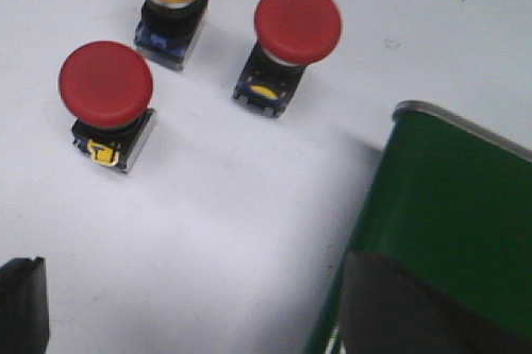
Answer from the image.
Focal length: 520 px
the red button seen at (104,78) width (real): 3.7 cm
